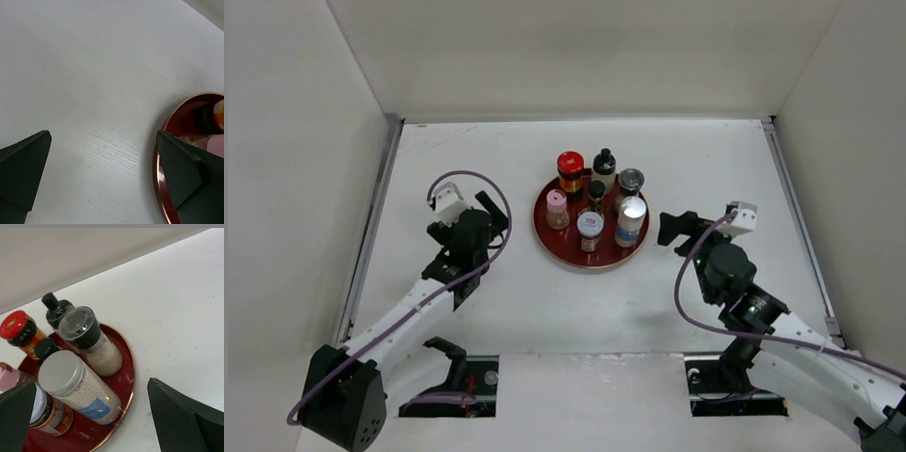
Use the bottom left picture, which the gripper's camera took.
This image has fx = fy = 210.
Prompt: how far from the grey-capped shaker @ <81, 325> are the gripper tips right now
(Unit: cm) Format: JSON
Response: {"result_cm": 16.9}

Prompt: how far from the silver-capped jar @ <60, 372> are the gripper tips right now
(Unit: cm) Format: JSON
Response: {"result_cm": 10.9}

